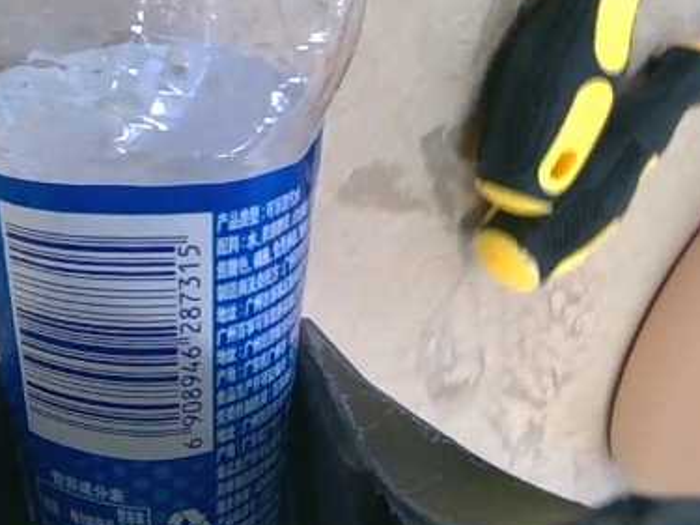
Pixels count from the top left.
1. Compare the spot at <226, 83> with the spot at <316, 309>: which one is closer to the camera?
spot at <226, 83>
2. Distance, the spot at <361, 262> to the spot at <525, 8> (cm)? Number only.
7.9
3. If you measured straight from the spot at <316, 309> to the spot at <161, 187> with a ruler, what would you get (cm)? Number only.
13.1
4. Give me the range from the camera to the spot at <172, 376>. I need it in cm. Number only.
9.7
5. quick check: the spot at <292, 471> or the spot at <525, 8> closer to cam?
spot at <292, 471>
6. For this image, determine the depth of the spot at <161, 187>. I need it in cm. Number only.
8.7
